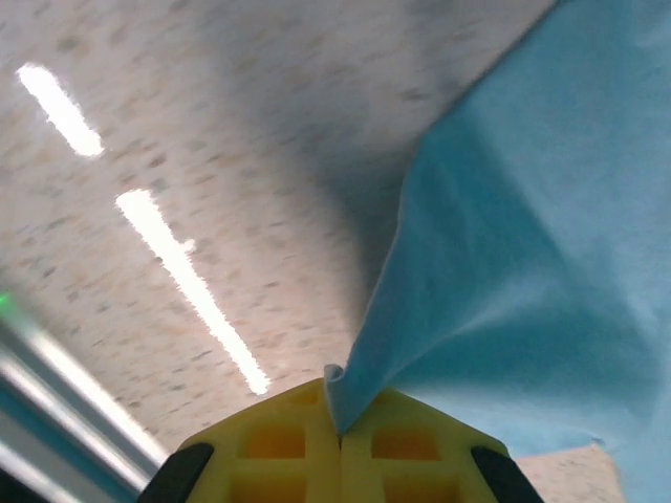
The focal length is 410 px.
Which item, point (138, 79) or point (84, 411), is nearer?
point (138, 79)

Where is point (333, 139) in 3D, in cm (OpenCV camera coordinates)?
(0.0, -3.2, 11.7)

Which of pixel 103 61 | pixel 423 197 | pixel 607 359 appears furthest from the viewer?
pixel 607 359

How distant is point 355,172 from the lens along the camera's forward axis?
123 millimetres

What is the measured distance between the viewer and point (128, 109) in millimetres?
105

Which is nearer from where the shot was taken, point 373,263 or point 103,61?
point 103,61

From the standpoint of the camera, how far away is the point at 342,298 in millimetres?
142

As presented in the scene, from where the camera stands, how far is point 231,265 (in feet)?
0.43

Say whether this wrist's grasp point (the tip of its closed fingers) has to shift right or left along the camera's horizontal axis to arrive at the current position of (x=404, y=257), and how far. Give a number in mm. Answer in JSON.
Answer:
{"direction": "right", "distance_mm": 19}

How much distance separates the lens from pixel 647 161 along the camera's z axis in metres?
0.12

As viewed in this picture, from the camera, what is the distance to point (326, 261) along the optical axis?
0.442ft

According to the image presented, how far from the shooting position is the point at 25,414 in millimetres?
155

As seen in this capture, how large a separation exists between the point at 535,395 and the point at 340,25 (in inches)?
5.55

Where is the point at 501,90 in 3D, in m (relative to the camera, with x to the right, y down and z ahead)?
(0.048, -0.046, 0.116)

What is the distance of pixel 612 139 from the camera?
0.12 metres

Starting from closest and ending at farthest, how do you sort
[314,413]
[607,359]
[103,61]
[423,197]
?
1. [314,413]
2. [103,61]
3. [423,197]
4. [607,359]

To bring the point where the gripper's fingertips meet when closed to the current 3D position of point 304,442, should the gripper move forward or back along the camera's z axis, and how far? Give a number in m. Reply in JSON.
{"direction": "back", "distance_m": 0.024}

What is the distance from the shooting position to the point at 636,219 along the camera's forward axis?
0.433ft

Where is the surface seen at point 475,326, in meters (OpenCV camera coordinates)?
(0.047, 0.025, 0.137)

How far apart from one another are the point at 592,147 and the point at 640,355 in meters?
0.09

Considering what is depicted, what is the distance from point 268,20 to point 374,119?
38mm

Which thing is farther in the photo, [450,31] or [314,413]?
[450,31]

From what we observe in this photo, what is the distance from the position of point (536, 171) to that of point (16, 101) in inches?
5.66

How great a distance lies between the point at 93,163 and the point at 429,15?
3.87 inches

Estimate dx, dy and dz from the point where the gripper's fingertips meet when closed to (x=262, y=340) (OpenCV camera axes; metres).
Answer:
(-0.027, -0.003, 0.052)

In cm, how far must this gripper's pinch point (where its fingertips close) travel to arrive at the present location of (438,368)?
5.7

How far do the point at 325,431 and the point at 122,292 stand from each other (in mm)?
91
